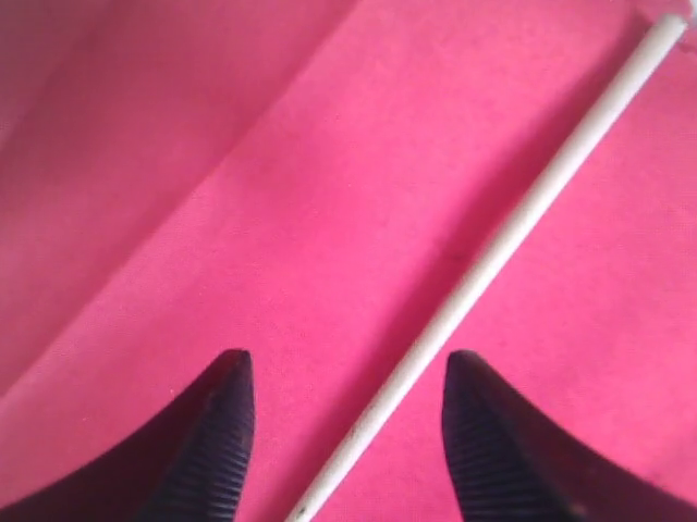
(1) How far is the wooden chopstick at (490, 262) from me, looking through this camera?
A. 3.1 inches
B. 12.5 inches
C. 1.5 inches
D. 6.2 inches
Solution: D.
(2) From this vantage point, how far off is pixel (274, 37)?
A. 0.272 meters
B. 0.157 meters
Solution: B.
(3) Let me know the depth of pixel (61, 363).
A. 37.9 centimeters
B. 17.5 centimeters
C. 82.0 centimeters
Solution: B.
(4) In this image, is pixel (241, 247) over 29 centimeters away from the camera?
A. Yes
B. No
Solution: B.
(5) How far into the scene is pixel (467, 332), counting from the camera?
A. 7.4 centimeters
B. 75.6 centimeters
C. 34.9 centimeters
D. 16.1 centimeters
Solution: D.
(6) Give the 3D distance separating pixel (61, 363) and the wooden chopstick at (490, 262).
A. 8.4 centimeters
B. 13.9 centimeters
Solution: B.
